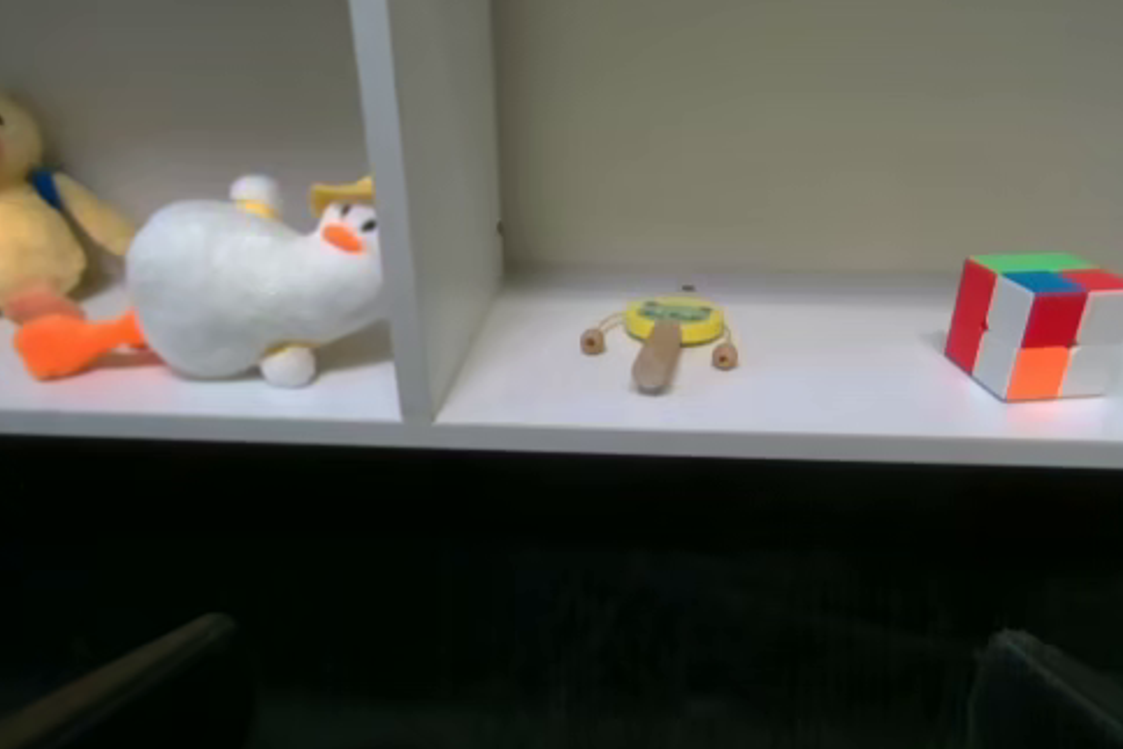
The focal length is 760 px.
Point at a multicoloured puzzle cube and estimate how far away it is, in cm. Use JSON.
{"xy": [1035, 325], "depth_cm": 30.8}
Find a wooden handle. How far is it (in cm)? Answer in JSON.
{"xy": [660, 344], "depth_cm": 34.8}
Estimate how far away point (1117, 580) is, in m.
0.357
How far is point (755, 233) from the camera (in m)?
0.460
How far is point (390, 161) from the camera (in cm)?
24.9
